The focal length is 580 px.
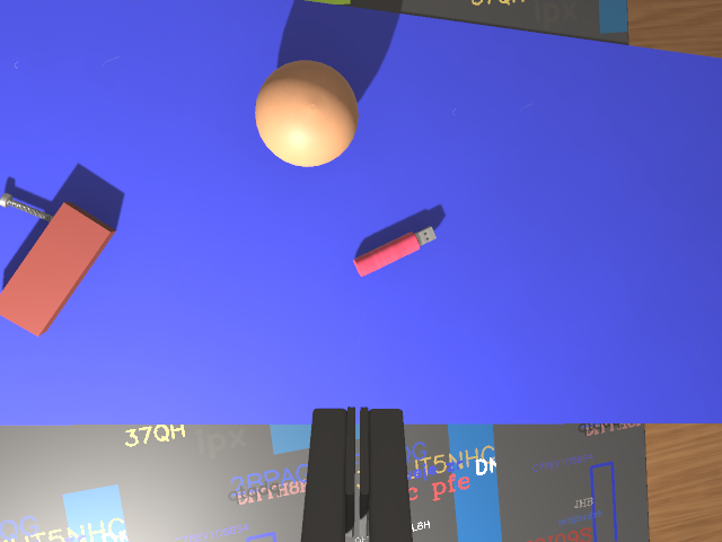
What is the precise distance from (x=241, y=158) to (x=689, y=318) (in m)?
0.330

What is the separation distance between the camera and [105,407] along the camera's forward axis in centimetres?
34.8

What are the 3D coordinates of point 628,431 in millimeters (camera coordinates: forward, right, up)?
(419, 193, -116)

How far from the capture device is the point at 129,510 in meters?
0.359

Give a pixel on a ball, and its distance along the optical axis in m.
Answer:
[306,113], 0.294 m

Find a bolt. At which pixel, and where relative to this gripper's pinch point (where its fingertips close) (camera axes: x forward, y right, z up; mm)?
(9, 201), offset (194, -193, 72)

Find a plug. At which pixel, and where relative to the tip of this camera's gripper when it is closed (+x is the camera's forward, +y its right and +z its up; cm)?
[393,251], offset (23.2, 2.0, 4.6)

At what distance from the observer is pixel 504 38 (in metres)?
0.367

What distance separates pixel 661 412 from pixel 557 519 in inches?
4.25

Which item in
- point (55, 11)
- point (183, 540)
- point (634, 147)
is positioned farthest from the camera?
point (634, 147)

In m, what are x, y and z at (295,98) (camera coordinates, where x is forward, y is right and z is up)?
(0.293, -0.033, 0.087)

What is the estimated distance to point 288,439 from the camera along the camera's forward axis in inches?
14.66

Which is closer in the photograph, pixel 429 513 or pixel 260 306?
pixel 260 306

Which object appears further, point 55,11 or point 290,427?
point 290,427

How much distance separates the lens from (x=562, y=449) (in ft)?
1.347

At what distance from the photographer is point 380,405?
38.0 cm

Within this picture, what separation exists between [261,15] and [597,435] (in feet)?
1.172

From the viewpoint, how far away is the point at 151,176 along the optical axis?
1.106ft

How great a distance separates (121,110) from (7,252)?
0.337ft

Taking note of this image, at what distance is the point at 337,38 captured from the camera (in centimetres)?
34.8

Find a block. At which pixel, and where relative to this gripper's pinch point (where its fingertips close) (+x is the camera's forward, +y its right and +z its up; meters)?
(54, 269), offset (0.194, -0.168, 0.035)
